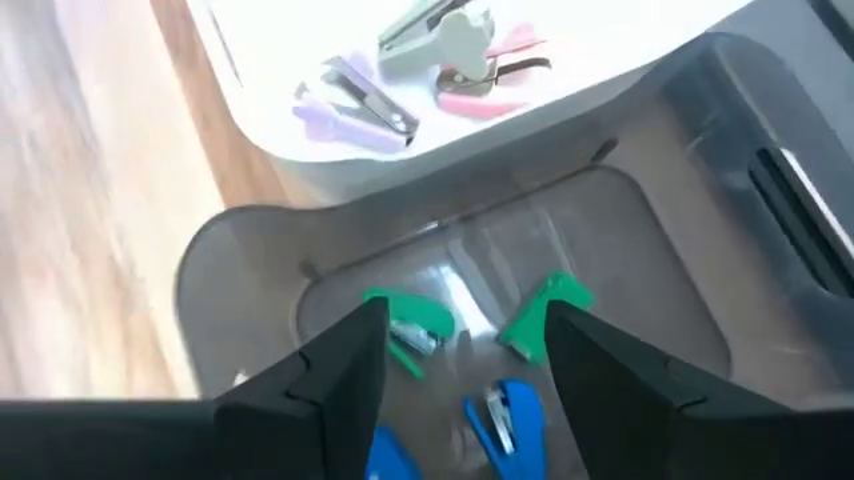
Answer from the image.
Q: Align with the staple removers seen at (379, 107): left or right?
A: The staple removers seen at (379, 107)? left.
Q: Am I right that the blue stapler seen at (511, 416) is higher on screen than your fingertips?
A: No.
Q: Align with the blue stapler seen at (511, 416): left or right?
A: The blue stapler seen at (511, 416)? right.
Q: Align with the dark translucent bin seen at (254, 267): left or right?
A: The dark translucent bin seen at (254, 267)? left.
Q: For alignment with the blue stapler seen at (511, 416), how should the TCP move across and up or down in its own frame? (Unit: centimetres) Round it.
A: To line the gripper up with the blue stapler seen at (511, 416) in its own frame, it should move 2 centimetres to the right and 6 centimetres down.
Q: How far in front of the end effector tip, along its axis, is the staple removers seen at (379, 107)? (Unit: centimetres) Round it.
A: The staple removers seen at (379, 107): 11 centimetres.
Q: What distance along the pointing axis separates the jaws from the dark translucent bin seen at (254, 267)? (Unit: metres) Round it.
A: Estimated 0.08 metres.
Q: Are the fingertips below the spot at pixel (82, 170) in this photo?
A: Yes.
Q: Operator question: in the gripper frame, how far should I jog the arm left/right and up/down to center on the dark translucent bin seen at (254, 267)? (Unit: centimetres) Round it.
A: It's 9 centimetres to the left and 2 centimetres down in the gripper's frame.
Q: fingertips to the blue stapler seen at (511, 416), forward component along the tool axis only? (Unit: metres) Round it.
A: 0.04 metres along the approach axis.
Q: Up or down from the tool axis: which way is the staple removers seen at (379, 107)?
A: In gripper coordinates, the vertical direction toward the staple removers seen at (379, 107) is up.
